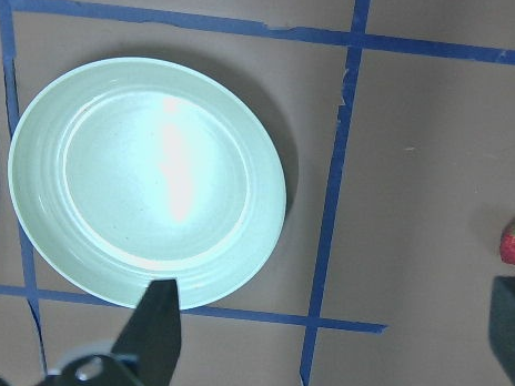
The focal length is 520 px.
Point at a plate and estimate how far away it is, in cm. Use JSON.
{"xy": [149, 179], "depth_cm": 38.5}
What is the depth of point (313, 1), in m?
0.341
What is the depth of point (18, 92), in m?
0.368
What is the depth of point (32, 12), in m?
0.347
